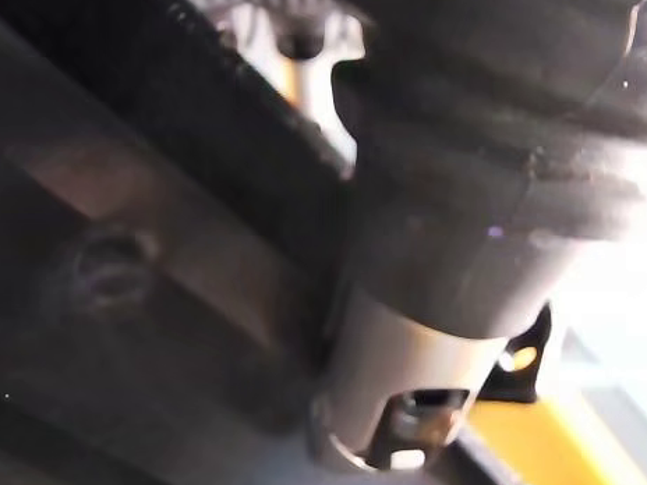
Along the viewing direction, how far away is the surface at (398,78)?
~65 millimetres

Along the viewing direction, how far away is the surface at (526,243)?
~68 millimetres

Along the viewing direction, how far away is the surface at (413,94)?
~64 millimetres

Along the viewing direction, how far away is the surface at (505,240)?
~68 millimetres

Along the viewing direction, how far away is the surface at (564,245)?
~69 millimetres

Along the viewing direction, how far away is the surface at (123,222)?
~97 millimetres

